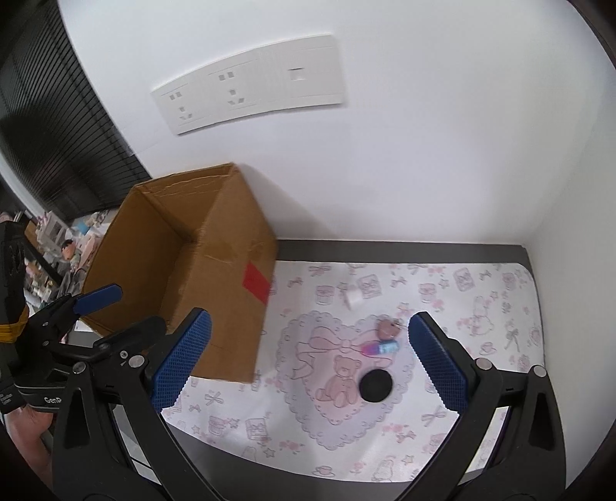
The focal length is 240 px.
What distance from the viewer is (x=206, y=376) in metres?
0.245

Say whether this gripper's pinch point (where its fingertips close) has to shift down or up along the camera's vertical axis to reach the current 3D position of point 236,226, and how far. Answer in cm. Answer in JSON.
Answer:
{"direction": "up", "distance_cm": 6.1}

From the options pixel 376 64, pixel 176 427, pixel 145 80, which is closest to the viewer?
pixel 376 64

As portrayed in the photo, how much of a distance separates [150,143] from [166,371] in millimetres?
401

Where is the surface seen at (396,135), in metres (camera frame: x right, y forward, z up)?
(0.114, 0.264, 0.137)

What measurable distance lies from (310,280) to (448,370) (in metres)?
0.380

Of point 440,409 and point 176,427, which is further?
point 176,427

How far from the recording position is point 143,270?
0.428m

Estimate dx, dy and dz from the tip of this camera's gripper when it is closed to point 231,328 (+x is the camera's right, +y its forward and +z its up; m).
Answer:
(-0.106, 0.177, -0.081)

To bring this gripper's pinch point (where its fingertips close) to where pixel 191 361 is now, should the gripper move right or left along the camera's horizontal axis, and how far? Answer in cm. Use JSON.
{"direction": "left", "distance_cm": 5.2}

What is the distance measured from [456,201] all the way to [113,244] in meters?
0.631

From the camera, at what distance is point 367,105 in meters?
0.238

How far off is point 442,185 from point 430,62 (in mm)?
191

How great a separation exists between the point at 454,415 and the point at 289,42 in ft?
1.808

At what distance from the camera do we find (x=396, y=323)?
0.366 m

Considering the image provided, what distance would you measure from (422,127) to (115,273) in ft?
1.870

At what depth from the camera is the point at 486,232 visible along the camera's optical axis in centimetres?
37.3

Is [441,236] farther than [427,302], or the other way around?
[441,236]

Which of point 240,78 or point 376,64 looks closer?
point 376,64

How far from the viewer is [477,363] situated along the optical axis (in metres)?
0.063

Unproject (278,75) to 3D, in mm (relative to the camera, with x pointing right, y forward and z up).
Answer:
(-31, 217, 188)

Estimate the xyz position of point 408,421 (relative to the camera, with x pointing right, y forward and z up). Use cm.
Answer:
(15.9, 27.0, -27.5)

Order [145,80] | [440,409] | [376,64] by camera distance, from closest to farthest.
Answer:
[376,64] < [145,80] < [440,409]

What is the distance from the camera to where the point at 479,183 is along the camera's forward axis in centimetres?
28.9

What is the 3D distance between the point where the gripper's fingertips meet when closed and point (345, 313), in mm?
288

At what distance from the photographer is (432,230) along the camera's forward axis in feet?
1.328

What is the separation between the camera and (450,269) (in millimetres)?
393
